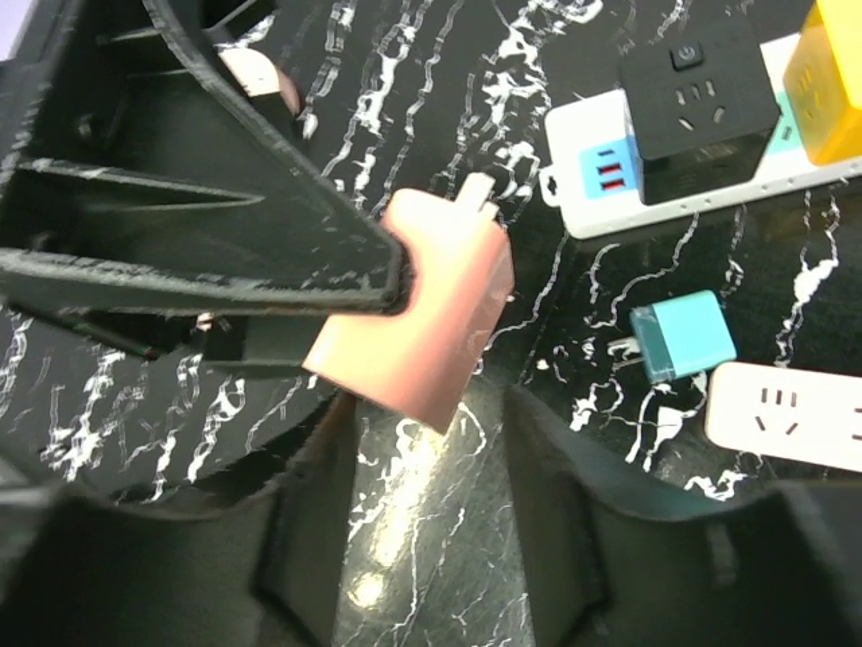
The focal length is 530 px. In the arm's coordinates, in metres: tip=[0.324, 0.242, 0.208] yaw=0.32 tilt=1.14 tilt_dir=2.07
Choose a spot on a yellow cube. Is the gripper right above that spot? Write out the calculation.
Yellow cube: pixel (824, 68)
Spot straight below the gripper: (430, 397)
Error right in the picture ≈ 0.146 m
Error up in the picture ≈ 0.149 m
Picture right, in the arm's axes = (cos(yaw), sin(yaw)) = (cos(0.32), sin(0.32)) = (0.949, 0.315)
Picture up, in the arm's axes = (-sin(yaw), cos(yaw)) = (-0.315, 0.949)
Move = error right · picture right + error up · picture up = 0.146 · (0.949, 0.315) + 0.149 · (-0.315, 0.949) = (0.092, 0.187) m
New position = tip + move = (0.324, 0.242) + (0.092, 0.187) = (0.416, 0.429) m
Length of the move = √(0.092² + 0.187²) = 0.208 m
Lined up (within 0.02 m)? 0.208 ≥ 0.02, so no
